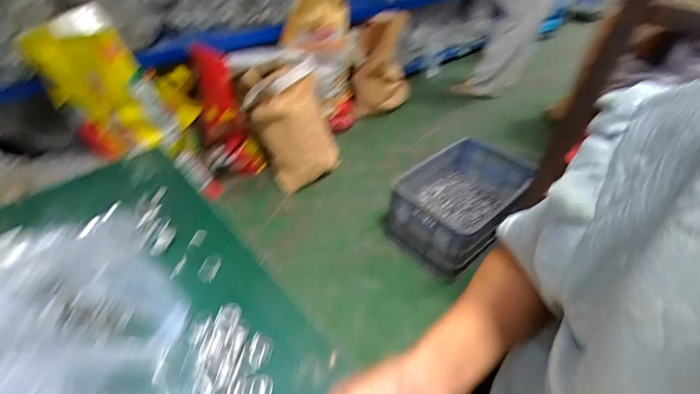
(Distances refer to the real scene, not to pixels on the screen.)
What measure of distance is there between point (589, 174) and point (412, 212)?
3.574 ft

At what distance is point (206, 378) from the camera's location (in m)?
0.304

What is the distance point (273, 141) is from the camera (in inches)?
60.59

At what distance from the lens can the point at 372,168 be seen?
72.63 inches

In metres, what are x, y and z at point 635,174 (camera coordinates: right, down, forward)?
(0.156, -0.012, 0.181)

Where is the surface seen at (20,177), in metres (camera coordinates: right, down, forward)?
(-1.178, -0.069, 1.186)

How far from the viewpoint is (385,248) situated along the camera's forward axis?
1.382 m

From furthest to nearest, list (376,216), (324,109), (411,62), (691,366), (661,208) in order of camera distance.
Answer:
1. (411,62)
2. (324,109)
3. (376,216)
4. (661,208)
5. (691,366)

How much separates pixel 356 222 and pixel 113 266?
1.105 metres

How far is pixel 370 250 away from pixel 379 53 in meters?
1.359

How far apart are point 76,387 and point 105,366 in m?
0.022

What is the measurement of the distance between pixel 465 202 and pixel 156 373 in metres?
1.259

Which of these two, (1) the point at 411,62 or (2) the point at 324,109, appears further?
(1) the point at 411,62

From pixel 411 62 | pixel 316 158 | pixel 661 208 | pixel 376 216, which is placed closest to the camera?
pixel 661 208

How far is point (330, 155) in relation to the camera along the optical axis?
178.2 cm

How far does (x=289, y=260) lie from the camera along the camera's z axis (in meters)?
1.301

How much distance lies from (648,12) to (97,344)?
79.9 cm

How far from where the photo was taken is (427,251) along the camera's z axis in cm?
121.1

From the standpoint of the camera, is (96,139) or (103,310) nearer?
(103,310)

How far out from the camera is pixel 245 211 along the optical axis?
1.570 meters

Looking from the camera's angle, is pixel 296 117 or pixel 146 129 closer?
pixel 146 129

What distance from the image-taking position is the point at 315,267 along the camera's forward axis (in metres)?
1.310

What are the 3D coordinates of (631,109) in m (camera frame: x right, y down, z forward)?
(0.170, -0.053, 0.200)
